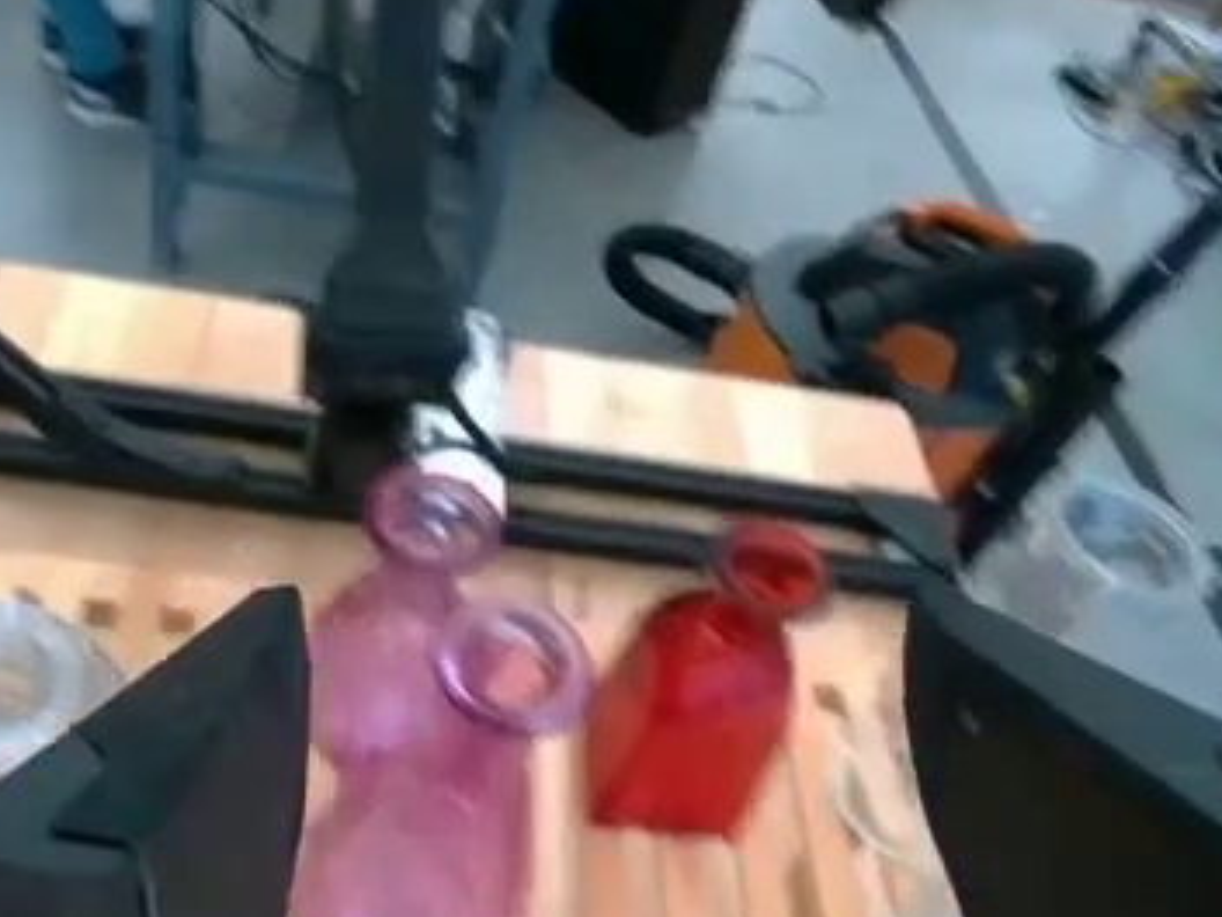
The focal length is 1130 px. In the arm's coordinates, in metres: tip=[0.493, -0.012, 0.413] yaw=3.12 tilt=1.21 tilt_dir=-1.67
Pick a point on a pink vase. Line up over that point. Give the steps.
Pink vase: at (411, 884)
Going straight down, the gripper lands: below the picture
Error right in the picture ≈ 0.005 m
Error up in the picture ≈ 0.075 m
Picture right, in the arm's axes = (cos(yaw), sin(yaw)) = (cos(3.12), sin(3.12)) = (-1.000, 0.022)
Picture up, in the arm's axes = (-sin(yaw), cos(yaw)) = (-0.022, -1.000)
Move = error right × picture right + error up × picture up = 0.005 × (-1.000, 0.022) + 0.075 × (-0.022, -1.000) = (-0.007, -0.075) m
Target = tip + move = (0.493, -0.012) + (-0.007, -0.075) = (0.486, -0.087) m
Distance to move = √((-0.007)² + (-0.075)²) = 0.075 m
Already lined up (within 0.02 m)? 0.075 ≥ 0.02, so no
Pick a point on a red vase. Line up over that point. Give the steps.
Red vase: at (696, 689)
Going straight down, the gripper lands: below the picture
Error right in the picture ≈ 0.085 m
Error up in the picture ≈ 0.138 m
Picture right, in the arm's axes = (cos(yaw), sin(yaw)) = (cos(3.12), sin(3.12)) = (-1.000, 0.022)
Picture up, in the arm's axes = (-sin(yaw), cos(yaw)) = (-0.022, -1.000)
Move = error right × picture right + error up × picture up = 0.085 × (-1.000, 0.022) + 0.138 × (-0.022, -1.000) = (-0.088, -0.136) m
Target = tip + move = (0.493, -0.012) + (-0.088, -0.136) = (0.405, -0.148) m
Distance to move = √((-0.088)² + (-0.136)²) = 0.162 m
Already lined up (within 0.02 m)? 0.162 ≥ 0.02, so no
